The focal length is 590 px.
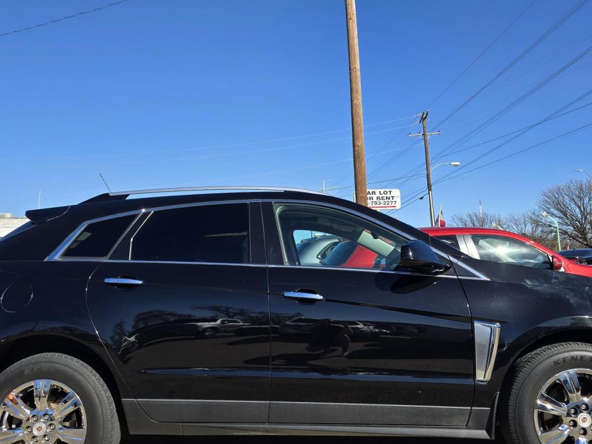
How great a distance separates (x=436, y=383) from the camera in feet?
11.1

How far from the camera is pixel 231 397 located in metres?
3.46

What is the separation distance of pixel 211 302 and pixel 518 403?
1831 millimetres

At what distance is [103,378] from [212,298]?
32.0 inches

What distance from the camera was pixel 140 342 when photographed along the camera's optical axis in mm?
3473

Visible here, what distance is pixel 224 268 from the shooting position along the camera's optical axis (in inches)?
141

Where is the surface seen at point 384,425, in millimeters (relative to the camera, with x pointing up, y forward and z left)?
(-1159, 3423, -506)

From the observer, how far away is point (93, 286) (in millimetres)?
3573

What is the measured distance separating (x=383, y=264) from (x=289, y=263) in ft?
1.85

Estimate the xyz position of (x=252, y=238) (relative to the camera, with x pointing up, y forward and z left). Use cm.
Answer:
(-10, 368, 27)

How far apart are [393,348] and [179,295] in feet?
4.18

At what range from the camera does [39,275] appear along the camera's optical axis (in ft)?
11.9

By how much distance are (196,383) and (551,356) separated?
6.65 feet

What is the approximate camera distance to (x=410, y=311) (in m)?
3.42

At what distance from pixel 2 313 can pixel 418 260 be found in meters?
2.45

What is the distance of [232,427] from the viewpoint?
350 centimetres

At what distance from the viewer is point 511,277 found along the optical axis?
3519 millimetres

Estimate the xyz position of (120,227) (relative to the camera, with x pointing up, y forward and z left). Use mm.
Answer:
(-31, 3785, 1109)
